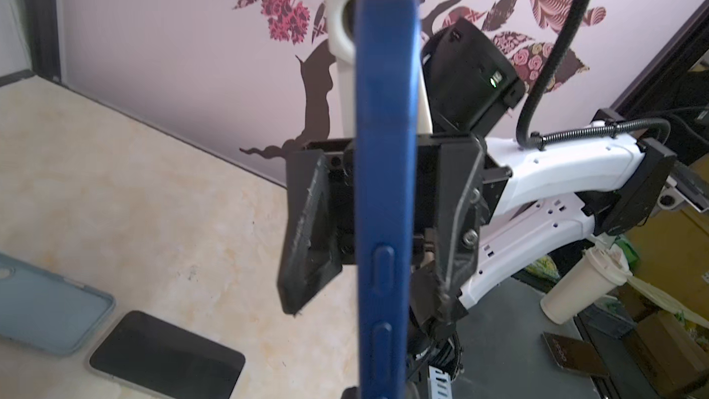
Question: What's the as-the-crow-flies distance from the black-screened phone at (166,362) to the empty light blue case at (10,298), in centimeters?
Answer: approximately 17.1cm

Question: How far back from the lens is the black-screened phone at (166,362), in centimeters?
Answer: approximately 37.8cm

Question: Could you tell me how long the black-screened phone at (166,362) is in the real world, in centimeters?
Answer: approximately 14.8cm

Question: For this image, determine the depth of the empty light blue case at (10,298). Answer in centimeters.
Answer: approximately 35.7cm

